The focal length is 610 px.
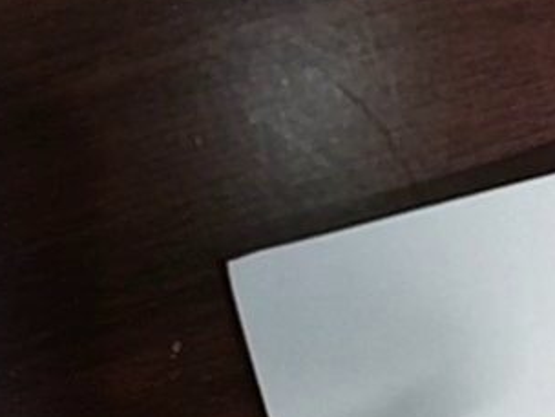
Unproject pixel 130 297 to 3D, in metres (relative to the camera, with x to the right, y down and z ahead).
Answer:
(-0.024, 0.015, 0.100)

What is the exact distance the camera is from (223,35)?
0.099 m

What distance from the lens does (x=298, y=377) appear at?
0.105 m

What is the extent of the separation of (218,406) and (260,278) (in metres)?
0.024

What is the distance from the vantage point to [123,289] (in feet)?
0.326

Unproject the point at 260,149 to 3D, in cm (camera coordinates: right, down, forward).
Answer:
(-0.3, -1.0, 10.2)

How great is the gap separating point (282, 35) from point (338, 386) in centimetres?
6.2

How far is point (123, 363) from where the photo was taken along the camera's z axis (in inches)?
3.95

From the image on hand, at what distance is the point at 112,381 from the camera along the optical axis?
0.100 meters

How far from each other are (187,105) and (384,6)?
0.038m

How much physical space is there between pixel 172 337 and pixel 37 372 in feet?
0.080

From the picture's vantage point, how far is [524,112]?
110 mm

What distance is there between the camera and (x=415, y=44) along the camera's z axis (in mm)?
105

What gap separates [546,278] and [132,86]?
8.6 centimetres

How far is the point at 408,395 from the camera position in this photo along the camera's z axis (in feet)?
0.361

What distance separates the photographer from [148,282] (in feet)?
0.328

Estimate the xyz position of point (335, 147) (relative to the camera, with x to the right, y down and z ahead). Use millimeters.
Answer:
(10, -10, 104)

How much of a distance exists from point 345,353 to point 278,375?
1.3 centimetres
